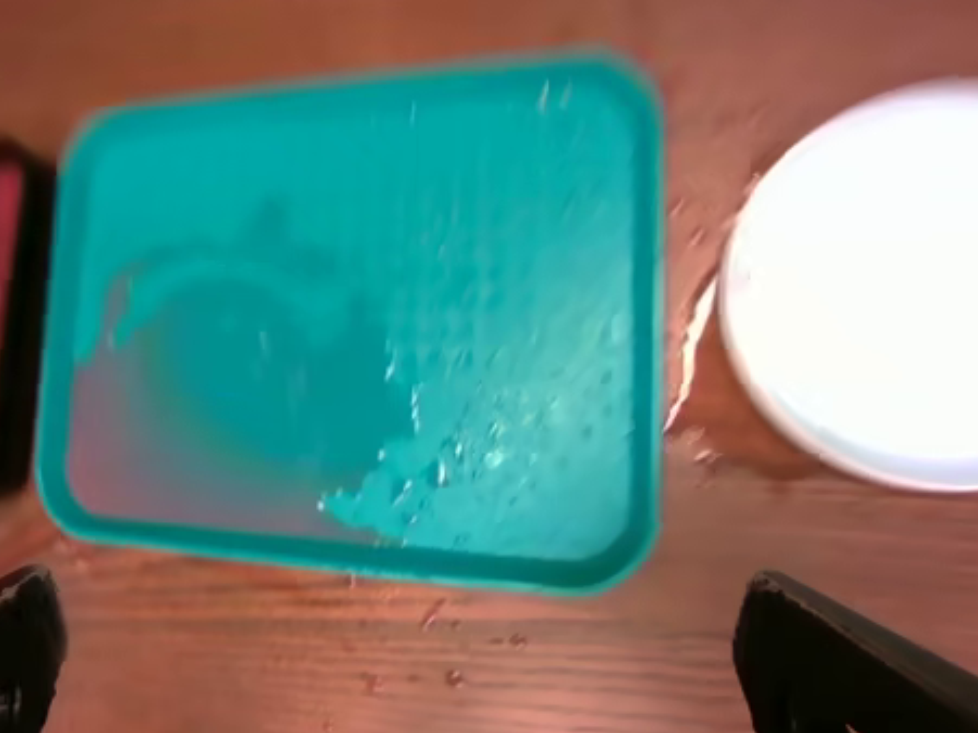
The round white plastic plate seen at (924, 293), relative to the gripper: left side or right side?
Right, judging by the image.

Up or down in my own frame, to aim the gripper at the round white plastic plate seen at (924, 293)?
It's down in the gripper's frame.

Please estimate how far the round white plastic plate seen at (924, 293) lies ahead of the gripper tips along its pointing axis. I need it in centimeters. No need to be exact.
It's 25 cm.

